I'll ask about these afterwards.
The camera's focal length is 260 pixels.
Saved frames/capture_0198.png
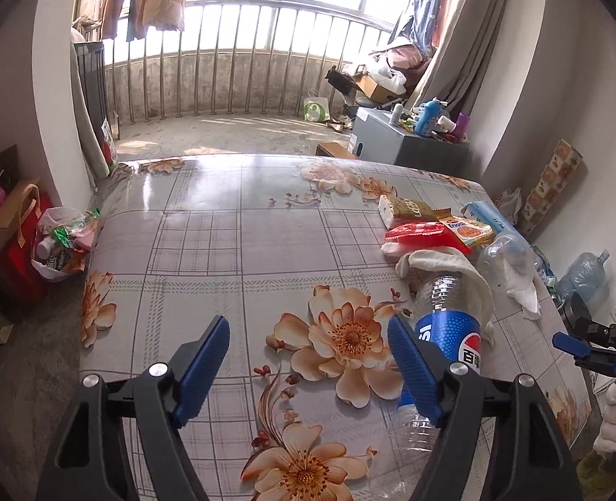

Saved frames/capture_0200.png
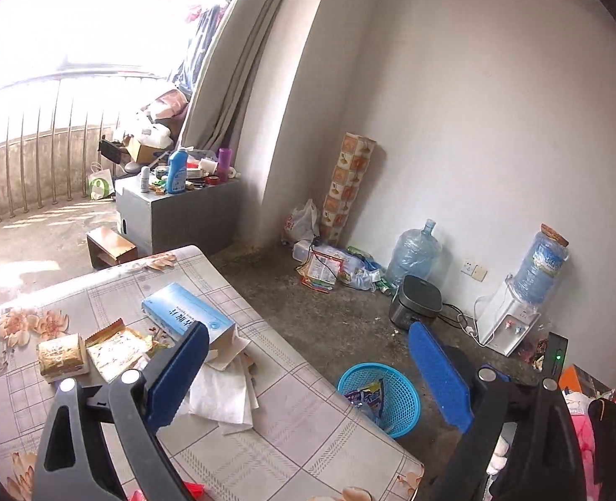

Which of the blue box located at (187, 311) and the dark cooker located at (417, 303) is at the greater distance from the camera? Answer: the dark cooker
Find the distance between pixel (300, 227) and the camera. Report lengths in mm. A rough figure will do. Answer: 1586mm
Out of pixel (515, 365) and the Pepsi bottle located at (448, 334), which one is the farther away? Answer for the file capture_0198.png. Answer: pixel (515, 365)
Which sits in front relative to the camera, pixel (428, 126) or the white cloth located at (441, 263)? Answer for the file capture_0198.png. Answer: the white cloth located at (441, 263)
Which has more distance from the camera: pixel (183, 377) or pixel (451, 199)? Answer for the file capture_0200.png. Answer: pixel (451, 199)
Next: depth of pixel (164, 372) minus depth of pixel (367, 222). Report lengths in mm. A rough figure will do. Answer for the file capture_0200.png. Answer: -1665mm
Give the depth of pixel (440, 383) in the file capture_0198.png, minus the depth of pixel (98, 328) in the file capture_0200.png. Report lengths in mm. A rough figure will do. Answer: -205mm
